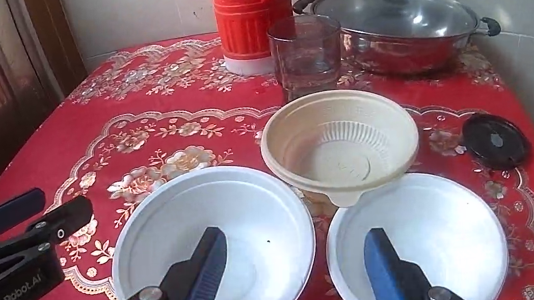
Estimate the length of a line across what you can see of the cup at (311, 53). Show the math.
Actual size ≈ 7.7 cm
Opposite edges: (274, 60), (339, 49)
Size in the image = √((339 - 274)² + (60 - 49)²) = 66 px
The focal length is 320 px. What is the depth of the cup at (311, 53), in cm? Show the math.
Depth = focal length × actual size / size in the image = 320 × 7.7 / 66 = 37.3 cm
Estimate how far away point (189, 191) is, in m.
0.256
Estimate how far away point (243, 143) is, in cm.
36.4
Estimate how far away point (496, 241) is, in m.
0.187
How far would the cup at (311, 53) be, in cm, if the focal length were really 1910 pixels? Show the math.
Depth = focal length × actual size / size in the image = 1910 × 7.7 / 66 = 222.8 cm
